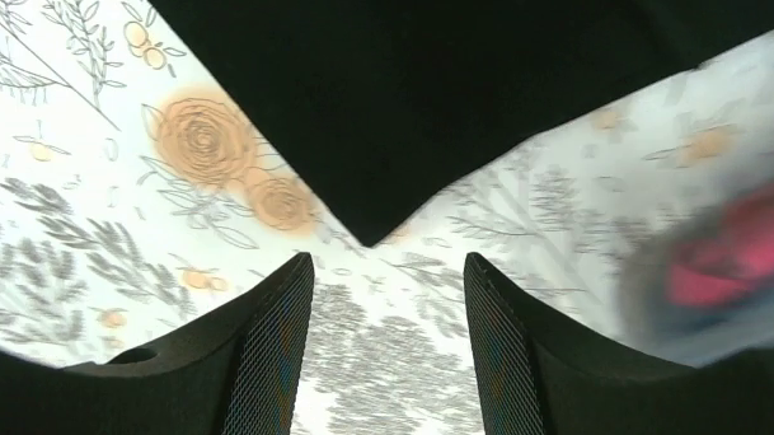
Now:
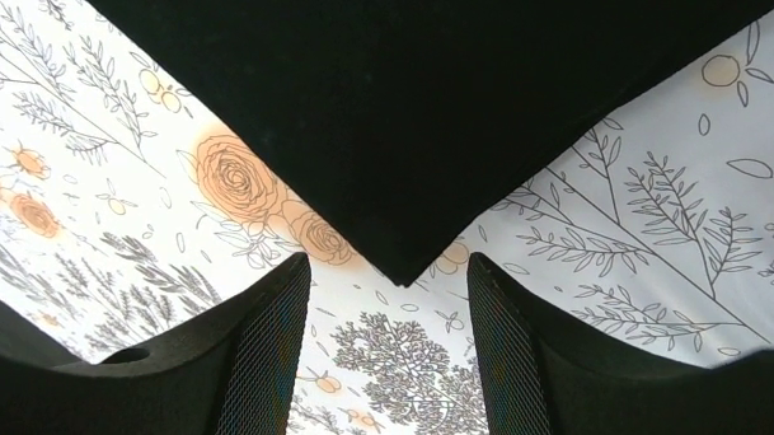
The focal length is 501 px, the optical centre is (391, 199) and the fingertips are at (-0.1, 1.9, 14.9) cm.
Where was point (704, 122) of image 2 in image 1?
[590, 150]
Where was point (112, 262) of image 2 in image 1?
[6, 211]
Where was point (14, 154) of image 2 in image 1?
out of view
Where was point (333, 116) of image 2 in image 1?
[333, 102]
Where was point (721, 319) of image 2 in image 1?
[573, 287]
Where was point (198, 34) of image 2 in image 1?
[221, 7]
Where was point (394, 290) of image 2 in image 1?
[332, 256]
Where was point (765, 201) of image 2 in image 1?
[617, 207]
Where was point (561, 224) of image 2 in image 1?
[482, 210]
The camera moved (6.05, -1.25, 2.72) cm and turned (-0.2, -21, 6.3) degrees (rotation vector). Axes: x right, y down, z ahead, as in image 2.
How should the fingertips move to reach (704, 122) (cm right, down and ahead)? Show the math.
In image 1: (590, 150)
Lens distortion: small
Without the rotation = (590, 150) rotated by (0.2, 21, -6.3) degrees = (843, 96)
Parallax in x = 843 - 704 = 139 px
Pixels from centre = 843 - 391 = 452 px
Depth = (focal length * move right - pixels from centre * move ahead) / parallax = (501 * 6.05 - 452 * 2.72) / 139 = (3031.05 - 1229.44) / 139 = 1801.61 / 139 = 13.0 cm
Right of the camera = (x - centre x) * depth / focal length = (704 - 391) * 13.0 / 501 = 8.1 cm
Down from the camera = (y - centre y) * depth / focal length = (122 - 199) * 13.0 / 501 = -2.0 cm
Offset = (right, down, depth) - fingertips = (8.1, -2.0, 13.0) - (-0.1, 1.9, 14.9) = (8.2, -3.9, -1.9) cm
Would the fingertips close on that exact spot? no
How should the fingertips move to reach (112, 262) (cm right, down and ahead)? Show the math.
In image 1: (6, 211)
Lens distortion: small
Without the rotation = (6, 211) rotated by (0.2, 21, -6.3) degrees = (245, 233)
Parallax in x = 245 - 112 = 133 px
Pixels from centre = 245 - 391 = -146 px
Depth = (focal length * move right - pixels from centre * move ahead) / parallax = (501 * 6.05 - (-146) * 2.72) / 133 = (3031.05 - (-397.12)) / 133 = 3428.17 / 133 = 25.8 cm
Right of the camera = (x - centre x) * depth / focal length = (112 - 391) * 25.8 / 501 = -14.4 cm
Down from the camera = (y - centre y) * depth / focal length = (262 - 199) * 25.8 / 501 = 3.2 cm
Offset = (right, down, depth) - fingertips = (-14.4, 3.2, 25.8) - (-0.1, 1.9, 14.9) = (-14.3, 1.3, 10.9) cm
Would the fingertips close on that exact spot? no
